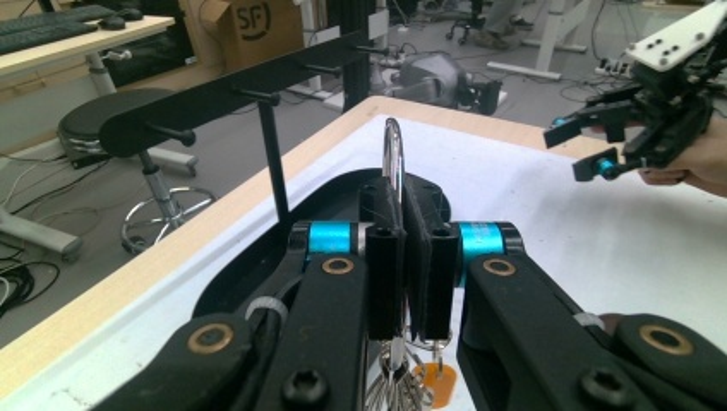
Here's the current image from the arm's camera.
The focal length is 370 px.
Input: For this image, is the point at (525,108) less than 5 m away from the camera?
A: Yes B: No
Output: A
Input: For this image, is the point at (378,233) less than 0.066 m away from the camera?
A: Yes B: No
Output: B
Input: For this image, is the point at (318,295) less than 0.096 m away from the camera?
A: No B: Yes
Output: B
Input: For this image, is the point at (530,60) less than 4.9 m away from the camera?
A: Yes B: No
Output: A
